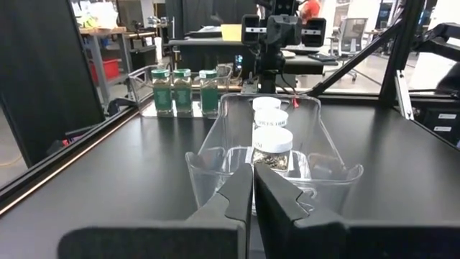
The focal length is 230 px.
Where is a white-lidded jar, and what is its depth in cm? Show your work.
Location: (272, 137)
Opposite edges: (253, 147), (291, 150)
Apparent span = √((291 − 253)² + (150 − 147)²) = 38 px
Real span ≈ 4.0 cm
Depth = focal length × real span ÷ apparent span = 230 × 4.0 ÷ 38 = 24.2 cm
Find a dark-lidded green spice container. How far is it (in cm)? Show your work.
Location: (182, 80)
Opposite edges: (182, 69), (182, 112)
Apparent span = 112 − 69 = 43 px
Real span ≈ 11.0 cm
Depth = focal length × real span ÷ apparent span = 230 × 11.0 ÷ 43 = 58.8 cm
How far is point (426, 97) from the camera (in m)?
0.674
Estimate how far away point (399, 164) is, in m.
0.399
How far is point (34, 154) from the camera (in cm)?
144.5
